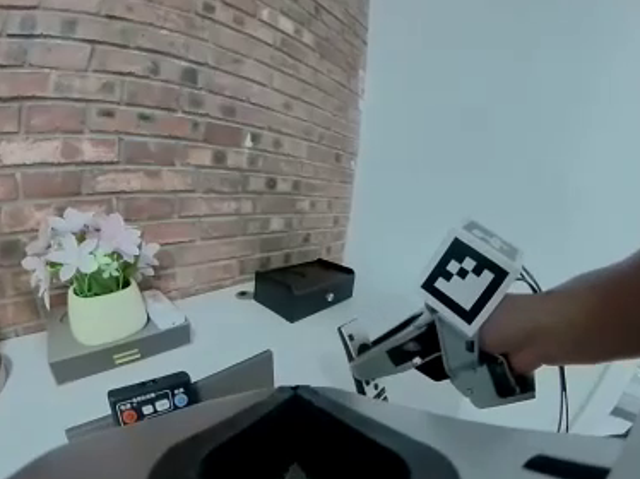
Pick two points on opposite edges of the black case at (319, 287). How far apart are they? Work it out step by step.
Actual span ≈ 25.8 cm
Endpoints: (258, 300), (353, 280)
Apparent span = sqrt((353 - 258)^2 + (300 - 280)^2) = 97 px
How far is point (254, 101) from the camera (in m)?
0.600
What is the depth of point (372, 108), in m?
0.906
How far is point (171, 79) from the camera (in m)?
0.445
